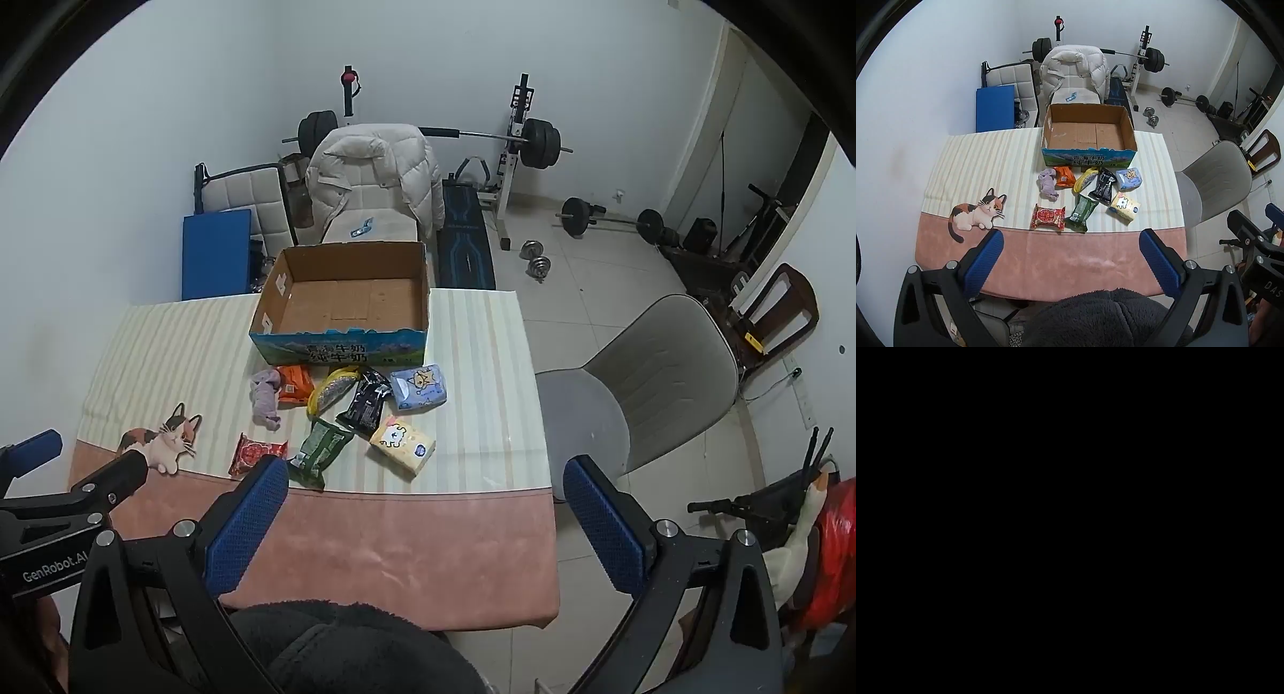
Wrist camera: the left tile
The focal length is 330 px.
- the yellow tissue pack at pixel [402, 444] - width: 0.063 metres
- the blue tissue pack at pixel [418, 385] - width: 0.093 metres
- the yellow tissue pack at pixel [402, 444] maximum length: 0.092 metres
- camera-nearest of the grey chair at pixel [658, 374] and the purple cloth at pixel [265, 398]: the purple cloth
